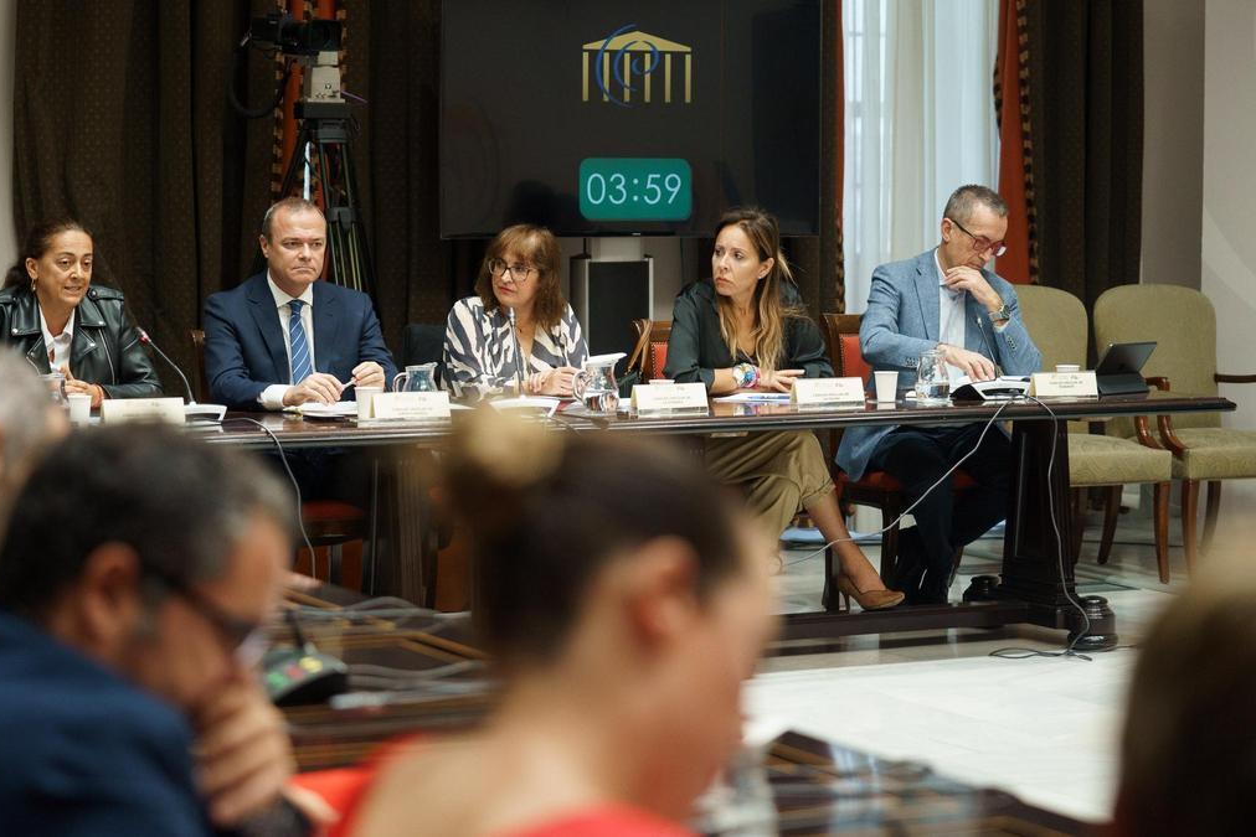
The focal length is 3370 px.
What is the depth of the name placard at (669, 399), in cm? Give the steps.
Edge pixels: (630, 399), (707, 397)
Actual size parallel to the image plane ≈ 19.0 cm
Apparent size = √((707 - 630)² + (399 - 397)²) = 77 px
Depth = focal length · actual size / apparent size = 3370 · 19.0 / 77 = 831.6 cm
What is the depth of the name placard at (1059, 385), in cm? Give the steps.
Edge pixels: (1029, 388), (1097, 386)
Actual size parallel to the image plane ≈ 17.9 cm
Apparent size = √((1097 - 1029)² + (388 - 386)²) = 68 px
Depth = focal length · actual size / apparent size = 3370 · 17.9 / 68 = 887.1 cm
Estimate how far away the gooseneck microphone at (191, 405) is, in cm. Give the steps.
Edge pixels: (139, 339), (224, 419)
Actual size parallel to the image plane ≈ 27.4 cm
Apparent size = √((224 - 139)² + (419 - 339)²) = 117 px
Depth = focal length · actual size / apparent size = 3370 · 27.4 / 117 = 789.2 cm
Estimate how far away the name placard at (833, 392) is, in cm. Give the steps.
Edge pixels: (791, 392), (865, 392)
Actual size parallel to the image plane ≈ 19.0 cm
Apparent size = 865 - 791 = 74 px
Depth = focal length · actual size / apparent size = 3370 · 19.0 / 74 = 865.3 cm
